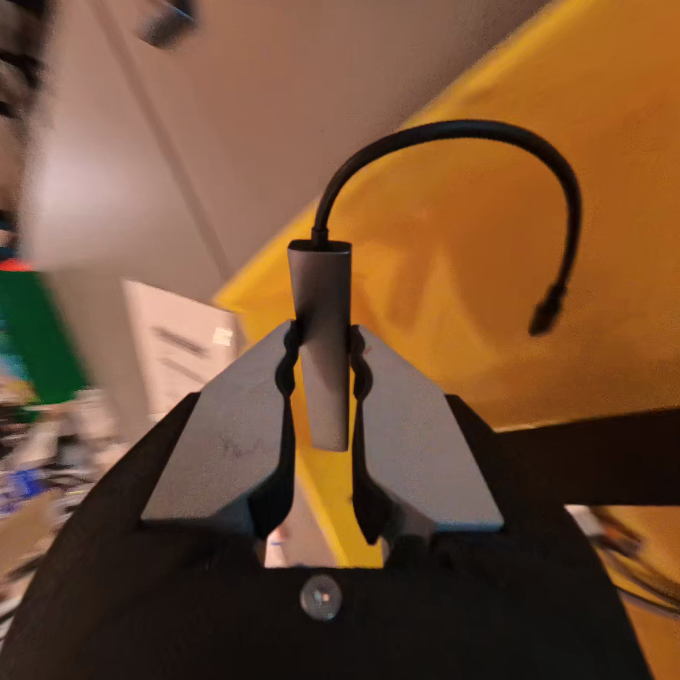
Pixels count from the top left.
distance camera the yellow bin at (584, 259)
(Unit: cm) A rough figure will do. About 18cm.
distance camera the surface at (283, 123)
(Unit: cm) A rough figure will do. About 26cm.
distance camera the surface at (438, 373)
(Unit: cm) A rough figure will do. About 24cm.
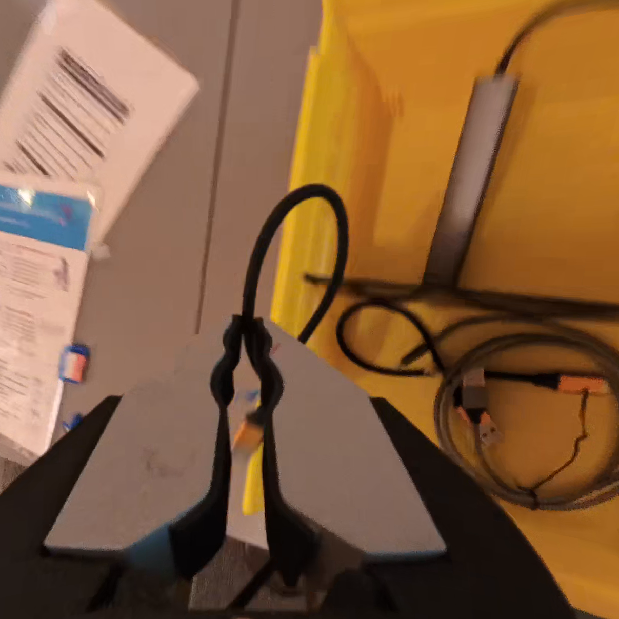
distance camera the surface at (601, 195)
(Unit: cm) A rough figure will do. About 28cm.
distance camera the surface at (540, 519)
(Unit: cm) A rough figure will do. About 27cm.
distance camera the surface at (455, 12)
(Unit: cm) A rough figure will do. About 24cm.
